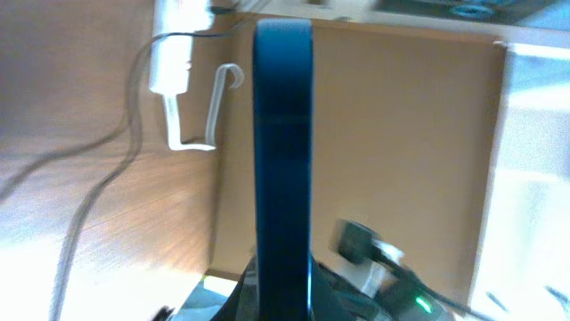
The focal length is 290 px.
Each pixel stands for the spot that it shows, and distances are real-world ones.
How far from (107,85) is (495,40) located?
1.023 metres

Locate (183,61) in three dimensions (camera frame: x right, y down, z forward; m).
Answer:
(-0.163, -0.158, 0.458)

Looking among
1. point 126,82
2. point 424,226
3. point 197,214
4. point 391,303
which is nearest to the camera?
point 391,303

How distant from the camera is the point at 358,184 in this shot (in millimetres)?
872

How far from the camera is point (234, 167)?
90.7cm

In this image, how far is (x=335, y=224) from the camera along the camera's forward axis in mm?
882

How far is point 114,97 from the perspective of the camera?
344 millimetres

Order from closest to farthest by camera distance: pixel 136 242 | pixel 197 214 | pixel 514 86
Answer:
pixel 136 242, pixel 197 214, pixel 514 86

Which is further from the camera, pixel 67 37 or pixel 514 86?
pixel 514 86

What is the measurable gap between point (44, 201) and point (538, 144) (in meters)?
1.248

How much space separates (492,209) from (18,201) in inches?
45.19

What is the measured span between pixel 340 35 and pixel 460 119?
0.434m

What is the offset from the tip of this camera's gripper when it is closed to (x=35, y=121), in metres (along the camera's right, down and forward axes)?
(-0.215, -0.068, 0.151)

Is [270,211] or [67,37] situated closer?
[270,211]

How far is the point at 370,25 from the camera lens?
0.867m

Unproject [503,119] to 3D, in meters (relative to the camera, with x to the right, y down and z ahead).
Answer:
(0.642, -0.124, 0.844)

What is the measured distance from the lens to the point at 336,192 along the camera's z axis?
34.56 inches

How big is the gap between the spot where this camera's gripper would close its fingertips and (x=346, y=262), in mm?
263

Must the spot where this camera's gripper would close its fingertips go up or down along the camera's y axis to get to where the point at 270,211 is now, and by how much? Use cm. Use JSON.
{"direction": "up", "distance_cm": 2.3}

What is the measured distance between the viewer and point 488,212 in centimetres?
85.1

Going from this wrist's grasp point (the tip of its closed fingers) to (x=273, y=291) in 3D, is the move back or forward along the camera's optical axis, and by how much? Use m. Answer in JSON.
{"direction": "back", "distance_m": 0.031}

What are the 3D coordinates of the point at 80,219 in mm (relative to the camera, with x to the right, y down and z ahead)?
(-225, 64, 315)

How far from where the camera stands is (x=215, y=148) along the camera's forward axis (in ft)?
2.564

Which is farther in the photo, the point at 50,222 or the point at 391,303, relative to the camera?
the point at 391,303

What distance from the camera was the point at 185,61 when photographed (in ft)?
1.524

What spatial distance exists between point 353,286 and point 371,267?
0.104 ft

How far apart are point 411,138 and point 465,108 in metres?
0.179
